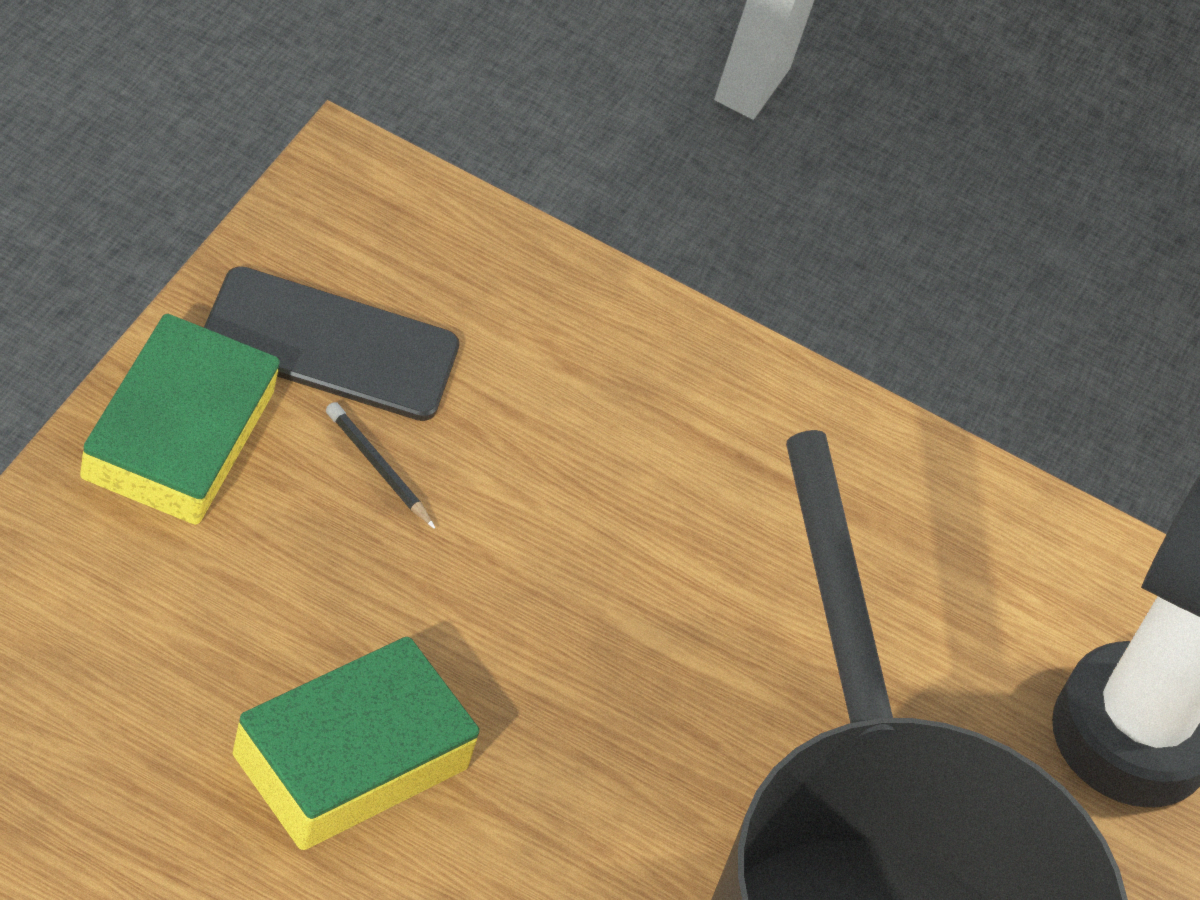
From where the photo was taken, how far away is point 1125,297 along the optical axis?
3142 millimetres

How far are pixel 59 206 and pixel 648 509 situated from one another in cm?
129.6

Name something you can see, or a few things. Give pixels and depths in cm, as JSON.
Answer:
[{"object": "sponge", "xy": [179, 418], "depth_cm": 171.1}]

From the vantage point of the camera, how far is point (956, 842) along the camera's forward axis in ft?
5.390

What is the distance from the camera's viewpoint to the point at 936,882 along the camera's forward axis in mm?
1654

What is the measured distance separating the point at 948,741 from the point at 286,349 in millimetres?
460

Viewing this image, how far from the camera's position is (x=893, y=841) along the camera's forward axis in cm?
165.8

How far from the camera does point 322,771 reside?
157.9cm

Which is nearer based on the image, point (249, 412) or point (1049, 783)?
point (1049, 783)

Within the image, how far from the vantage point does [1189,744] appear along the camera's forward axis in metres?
1.707

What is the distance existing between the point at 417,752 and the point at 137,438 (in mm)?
248

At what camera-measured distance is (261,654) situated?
166.1cm

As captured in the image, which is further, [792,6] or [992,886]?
[792,6]

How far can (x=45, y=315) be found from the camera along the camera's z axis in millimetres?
2840

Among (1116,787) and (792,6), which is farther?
(792,6)

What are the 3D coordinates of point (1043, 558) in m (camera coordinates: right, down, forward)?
(0.260, 0.064, 1.815)

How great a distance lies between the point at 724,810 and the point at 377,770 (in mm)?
198

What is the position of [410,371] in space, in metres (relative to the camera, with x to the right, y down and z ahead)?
(-0.110, -0.046, 1.794)
